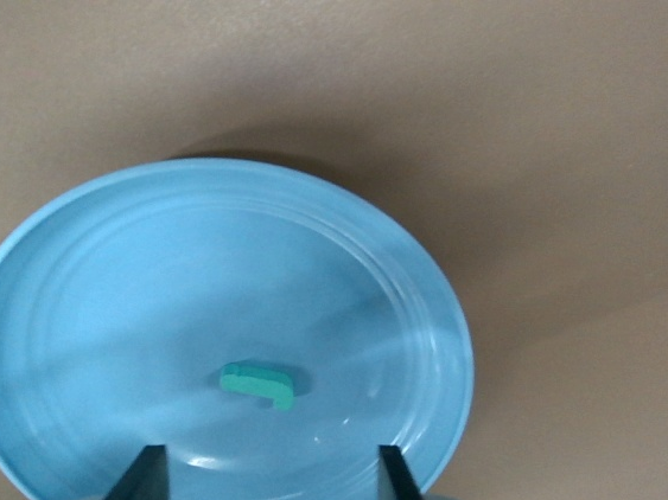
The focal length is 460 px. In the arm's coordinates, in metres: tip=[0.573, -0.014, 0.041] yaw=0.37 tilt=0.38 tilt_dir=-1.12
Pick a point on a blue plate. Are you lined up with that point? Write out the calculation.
Blue plate: pixel (164, 273)
Where the gripper would land: (274, 399)
Error right in the picture ≈ -0.040 m
Error up in the picture ≈ 0.056 m
Picture right, in the arm's axes = (cos(yaw), sin(yaw)) = (cos(0.37), sin(0.37)) = (0.932, 0.362)
Picture up, in the arm's axes = (-sin(yaw), cos(yaw)) = (-0.362, 0.932)
Move = error right × picture right + error up × picture up = -0.040 × (0.932, 0.362) + 0.056 × (-0.362, 0.932) = (-0.058, 0.038) m
New position = tip + move = (0.573, -0.014) + (-0.058, 0.038) = (0.515, 0.024) m
Distance to move = √((-0.058)² + 0.038²) = 0.069 m
Lined up (within 0.02 m)? 0.069 ≥ 0.02, so no
